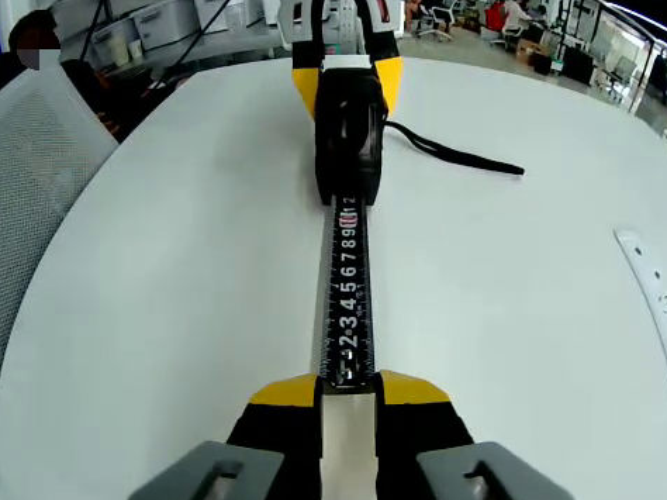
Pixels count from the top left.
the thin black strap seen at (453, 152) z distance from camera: 9.6 inches.
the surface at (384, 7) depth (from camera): 6.3 inches.
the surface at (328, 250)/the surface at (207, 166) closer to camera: The surface at (328, 250).
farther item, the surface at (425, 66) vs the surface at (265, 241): The surface at (425, 66).
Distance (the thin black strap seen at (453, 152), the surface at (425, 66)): 11.7 inches.
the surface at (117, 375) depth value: 5.4 inches.
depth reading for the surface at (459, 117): 12.0 inches.
